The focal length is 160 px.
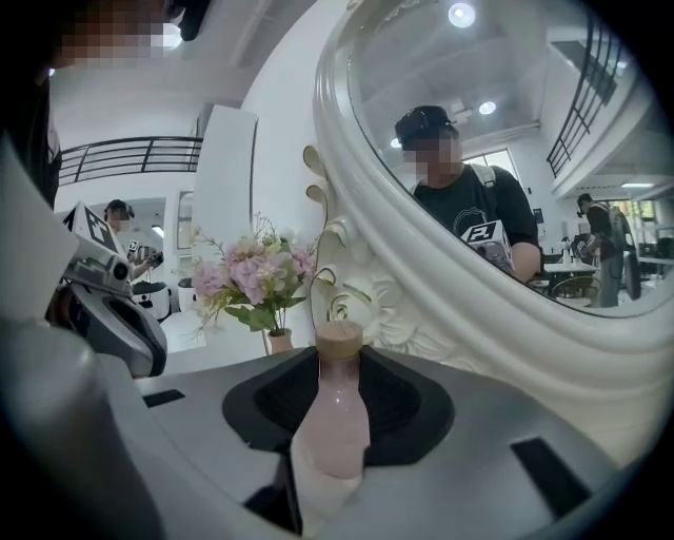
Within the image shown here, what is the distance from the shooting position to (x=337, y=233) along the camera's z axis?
0.168 metres

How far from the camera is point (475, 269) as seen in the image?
0.077 m

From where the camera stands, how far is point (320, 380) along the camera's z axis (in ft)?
0.332

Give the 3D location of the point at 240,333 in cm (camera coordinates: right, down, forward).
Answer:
(-40.8, 27.7, 57.9)

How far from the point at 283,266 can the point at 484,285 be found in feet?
0.653

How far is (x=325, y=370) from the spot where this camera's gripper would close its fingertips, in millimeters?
20

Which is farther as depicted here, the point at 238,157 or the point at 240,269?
the point at 238,157

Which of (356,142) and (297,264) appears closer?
(356,142)

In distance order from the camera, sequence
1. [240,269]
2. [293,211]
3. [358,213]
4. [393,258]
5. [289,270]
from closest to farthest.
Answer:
[393,258]
[358,213]
[240,269]
[289,270]
[293,211]

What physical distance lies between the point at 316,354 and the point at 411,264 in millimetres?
91

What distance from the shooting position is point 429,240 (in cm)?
9.6

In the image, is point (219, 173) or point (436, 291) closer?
point (436, 291)

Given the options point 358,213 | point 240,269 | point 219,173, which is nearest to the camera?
point 358,213

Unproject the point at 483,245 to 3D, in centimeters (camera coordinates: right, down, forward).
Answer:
(10.1, -1.6, 8.7)

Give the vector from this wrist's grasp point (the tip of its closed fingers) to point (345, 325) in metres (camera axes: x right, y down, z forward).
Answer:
(0.013, -0.012, 0.004)

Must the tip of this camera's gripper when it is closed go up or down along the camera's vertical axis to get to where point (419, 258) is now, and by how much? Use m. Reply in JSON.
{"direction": "up", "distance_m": 0.059}

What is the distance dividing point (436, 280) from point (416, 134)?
133mm

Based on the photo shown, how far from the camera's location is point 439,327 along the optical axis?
3.96 inches

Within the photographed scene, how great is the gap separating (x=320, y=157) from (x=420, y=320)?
0.209 metres

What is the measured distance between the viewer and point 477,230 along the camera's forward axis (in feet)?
0.299

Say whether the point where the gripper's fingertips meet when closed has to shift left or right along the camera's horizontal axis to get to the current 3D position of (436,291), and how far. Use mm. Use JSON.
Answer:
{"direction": "right", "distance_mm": 73}

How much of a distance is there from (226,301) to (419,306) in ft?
0.670

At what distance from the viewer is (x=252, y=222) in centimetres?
63.6

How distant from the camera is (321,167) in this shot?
0.606ft

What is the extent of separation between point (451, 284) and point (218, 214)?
0.758 m

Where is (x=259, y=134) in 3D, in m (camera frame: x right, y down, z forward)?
(-0.367, -0.624, 0.572)

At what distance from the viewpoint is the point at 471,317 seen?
79 millimetres
